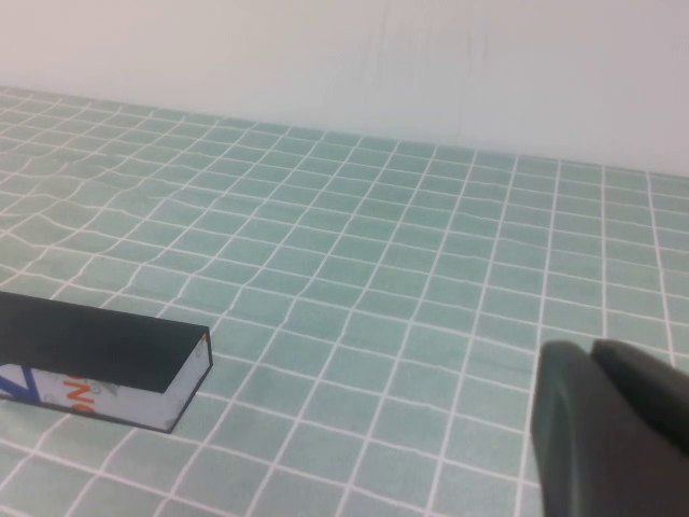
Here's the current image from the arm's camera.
Operator: Along the viewing direction, how far away is the spot at pixel (x=439, y=371) (inches)? Digits only.
Robot: 18.7
Operator: Checking: how far is the spot at pixel (x=556, y=217) from my camera right now (inches)? Digits only.
Robot: 26.7
Operator: The spot at pixel (x=449, y=313) — depth (inches)? Digits only.
Robot: 21.0
Operator: Find the depth of the spot at pixel (x=376, y=197). In inches, please. Digits only.
Robot: 27.8
Operator: Can you tell how far the spot at pixel (x=439, y=78) is from the camera (inches)? Digits only.
Robot: 31.0
Operator: Give the depth of the spot at pixel (x=680, y=437) relative to the camera. In inches, please. Digits only.
Robot: 3.0
